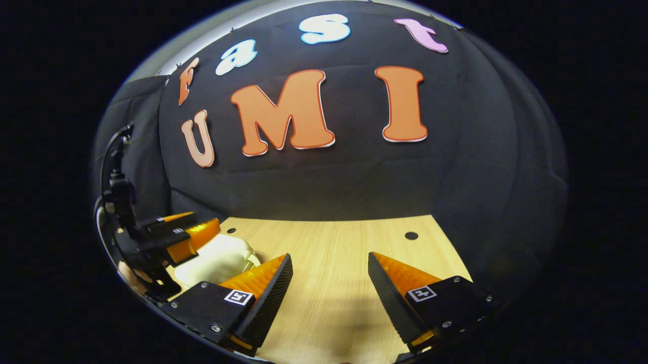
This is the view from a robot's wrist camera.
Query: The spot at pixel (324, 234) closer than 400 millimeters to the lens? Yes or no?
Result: No.
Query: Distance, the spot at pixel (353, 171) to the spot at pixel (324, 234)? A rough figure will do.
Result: It's about 310 millimeters.
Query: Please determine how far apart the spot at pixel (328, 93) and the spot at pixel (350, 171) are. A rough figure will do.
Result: About 309 millimeters.
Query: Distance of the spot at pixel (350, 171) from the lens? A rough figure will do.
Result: 567 millimeters from the camera.
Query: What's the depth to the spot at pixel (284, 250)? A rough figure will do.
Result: I'd say 572 millimeters.
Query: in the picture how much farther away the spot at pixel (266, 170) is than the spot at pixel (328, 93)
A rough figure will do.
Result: Approximately 181 millimeters.
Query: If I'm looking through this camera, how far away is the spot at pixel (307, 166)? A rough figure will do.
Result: I'd estimate 580 millimeters.
